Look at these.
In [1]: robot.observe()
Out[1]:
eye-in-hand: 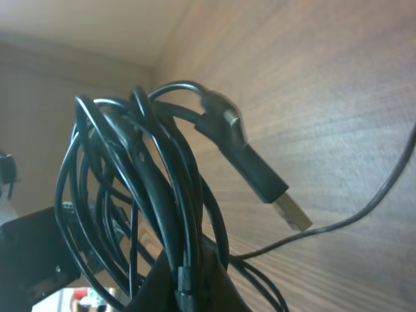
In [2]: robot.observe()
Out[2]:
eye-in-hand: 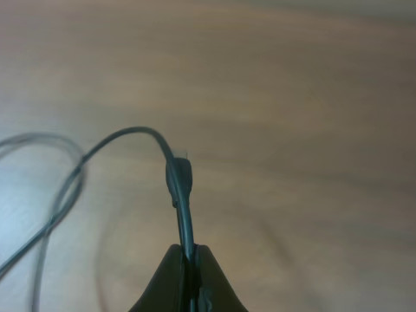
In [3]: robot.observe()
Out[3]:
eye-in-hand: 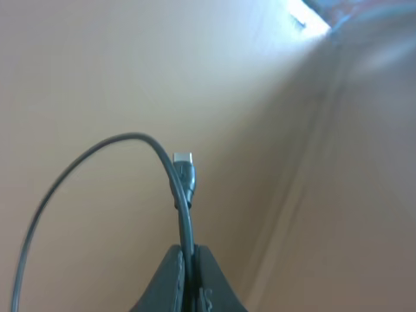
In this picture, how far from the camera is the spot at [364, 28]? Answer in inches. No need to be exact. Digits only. 24
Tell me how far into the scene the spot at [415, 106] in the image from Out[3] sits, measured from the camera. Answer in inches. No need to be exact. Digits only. 20
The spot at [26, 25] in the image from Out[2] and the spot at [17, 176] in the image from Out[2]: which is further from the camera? spot at [26, 25] in the image from Out[2]
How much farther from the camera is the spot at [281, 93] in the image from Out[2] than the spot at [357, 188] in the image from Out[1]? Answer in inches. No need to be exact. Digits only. 3
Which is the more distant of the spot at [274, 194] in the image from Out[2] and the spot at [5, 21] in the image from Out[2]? spot at [5, 21] in the image from Out[2]
